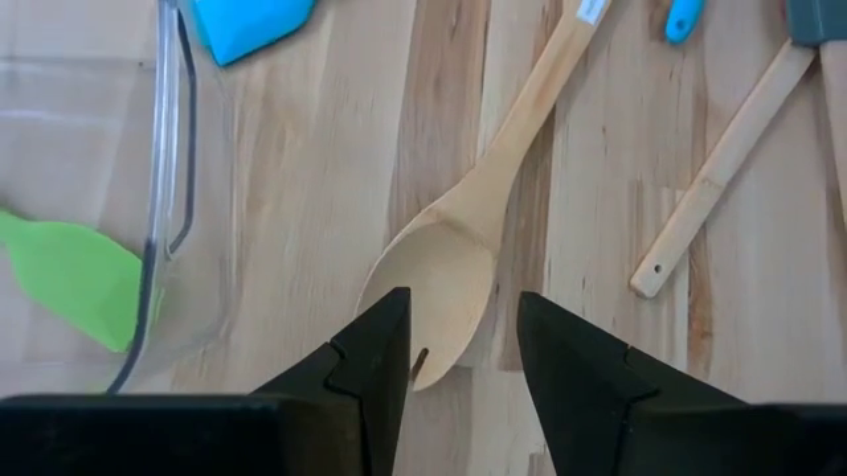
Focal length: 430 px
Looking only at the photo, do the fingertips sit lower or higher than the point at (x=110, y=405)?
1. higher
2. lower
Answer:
1
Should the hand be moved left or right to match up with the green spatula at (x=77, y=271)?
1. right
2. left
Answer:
2
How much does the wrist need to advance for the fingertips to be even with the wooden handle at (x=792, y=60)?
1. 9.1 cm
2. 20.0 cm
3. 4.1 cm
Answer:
2
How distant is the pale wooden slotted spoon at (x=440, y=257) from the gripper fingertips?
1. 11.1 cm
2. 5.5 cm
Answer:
1
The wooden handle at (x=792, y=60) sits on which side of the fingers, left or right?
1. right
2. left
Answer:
1
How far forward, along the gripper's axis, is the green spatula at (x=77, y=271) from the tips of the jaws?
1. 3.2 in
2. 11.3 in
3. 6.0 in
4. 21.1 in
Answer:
1
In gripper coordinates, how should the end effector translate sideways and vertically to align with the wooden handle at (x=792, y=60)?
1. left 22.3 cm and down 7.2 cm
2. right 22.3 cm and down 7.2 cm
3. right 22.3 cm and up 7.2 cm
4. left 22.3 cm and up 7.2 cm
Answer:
3
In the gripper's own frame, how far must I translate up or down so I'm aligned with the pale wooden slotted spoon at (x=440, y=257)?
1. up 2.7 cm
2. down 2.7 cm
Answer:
2
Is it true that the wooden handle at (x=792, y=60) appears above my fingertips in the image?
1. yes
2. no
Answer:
1
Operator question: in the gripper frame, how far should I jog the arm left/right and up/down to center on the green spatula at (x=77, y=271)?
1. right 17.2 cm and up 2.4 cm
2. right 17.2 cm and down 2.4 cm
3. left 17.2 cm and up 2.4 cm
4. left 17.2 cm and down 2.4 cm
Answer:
4
